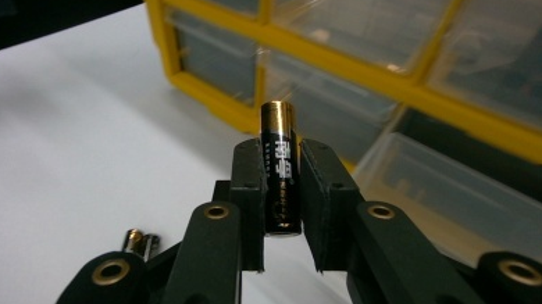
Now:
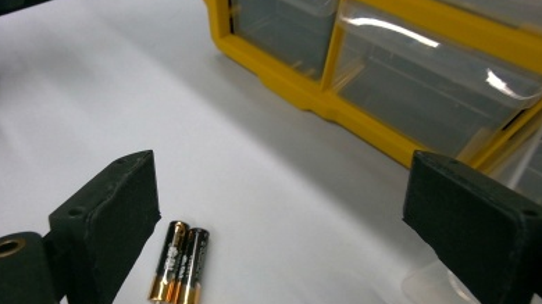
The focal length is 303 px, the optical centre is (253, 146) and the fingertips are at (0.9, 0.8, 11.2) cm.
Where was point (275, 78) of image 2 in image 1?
[219, 107]
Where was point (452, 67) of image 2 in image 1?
[338, 92]
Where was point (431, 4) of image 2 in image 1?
[318, 48]
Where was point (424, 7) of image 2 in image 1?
[313, 50]
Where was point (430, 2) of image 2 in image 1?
[317, 46]
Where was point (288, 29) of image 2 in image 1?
[226, 67]
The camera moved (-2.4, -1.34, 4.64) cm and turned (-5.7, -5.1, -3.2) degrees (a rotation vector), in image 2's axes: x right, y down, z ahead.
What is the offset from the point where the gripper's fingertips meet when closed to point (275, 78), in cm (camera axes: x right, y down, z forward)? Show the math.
Match in image 1: (219, 107)
Lens distortion: small
With the camera's turn undone = (219, 107) rotated by (5.7, 5.1, 3.2) degrees = (249, 75)
Disparity in x = 249 - 275 = -26 px
Pixels from centre = 249 - 253 = -4 px
Depth = (focal length * move right - pixels from centre * move ahead) / disparity = (303 * (-2.4) - (-4) * 4.64) / (-26) = (-727.2 - (-18.56)) / (-26) = -708.64 / (-26) = 27.3 cm
Right of the camera ≈ 2.1 cm
Down from the camera ≈ -6.2 cm
From the fingertips = (right, down, depth) - fingertips = (2.1, -6.2, 27.3) - (0.9, 0.8, 11.2) = (1.2, -7.0, 16.1) cm
Between the fingers? no
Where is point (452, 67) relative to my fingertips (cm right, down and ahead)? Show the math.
Match in image 1: (338, 92)
Lens distortion: small
With the camera's turn undone = (338, 92) rotated by (5.7, 5.1, 3.2) degrees = (374, 64)
Disparity in x = 374 - 452 = -78 px
Pixels from centre = 374 - 253 = 121 px
Depth = (focal length * move right - pixels from centre * move ahead) / disparity = (303 * (-2.4) - 121 * 4.64) / (-78) = (-727.2 - 561.44) / (-78) = -1288.64 / (-78) = 16.5 cm
Right of the camera ≈ 11.0 cm
Down from the camera ≈ -4.4 cm
From the fingertips = (right, down, depth) - fingertips = (11.0, -4.4, 16.5) - (0.9, 0.8, 11.2) = (10.1, -5.2, 5.3) cm
Between the fingers? no
